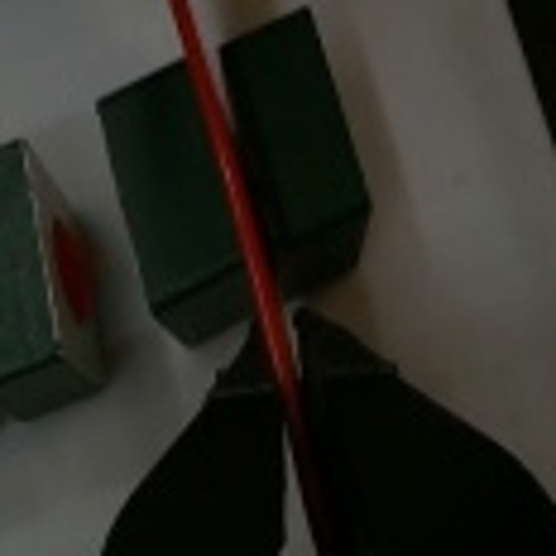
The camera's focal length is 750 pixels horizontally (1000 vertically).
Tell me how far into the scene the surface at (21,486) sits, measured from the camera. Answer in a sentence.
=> I'd estimate 187 mm.
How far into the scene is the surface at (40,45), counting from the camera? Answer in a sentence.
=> The surface at (40,45) sits about 203 mm away.
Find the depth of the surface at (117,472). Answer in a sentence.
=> That's 187 mm.
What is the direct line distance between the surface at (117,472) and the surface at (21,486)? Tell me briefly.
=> About 24 mm.
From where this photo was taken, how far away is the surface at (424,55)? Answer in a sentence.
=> It's roughly 201 mm from the lens.
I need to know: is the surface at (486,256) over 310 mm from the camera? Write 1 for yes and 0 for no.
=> 0
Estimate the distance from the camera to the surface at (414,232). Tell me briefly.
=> About 194 mm from the camera.
